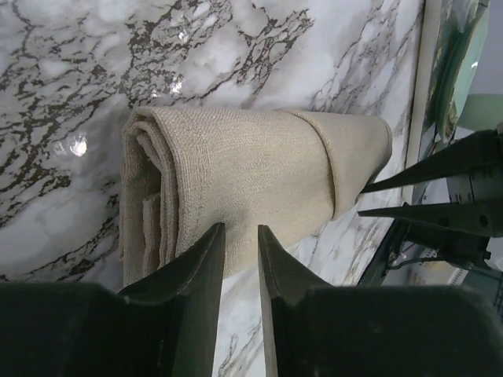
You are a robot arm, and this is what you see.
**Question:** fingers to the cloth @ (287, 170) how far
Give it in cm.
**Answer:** 3.7 cm

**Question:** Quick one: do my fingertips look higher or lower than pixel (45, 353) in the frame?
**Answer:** higher

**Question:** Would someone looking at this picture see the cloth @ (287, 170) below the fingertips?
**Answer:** no

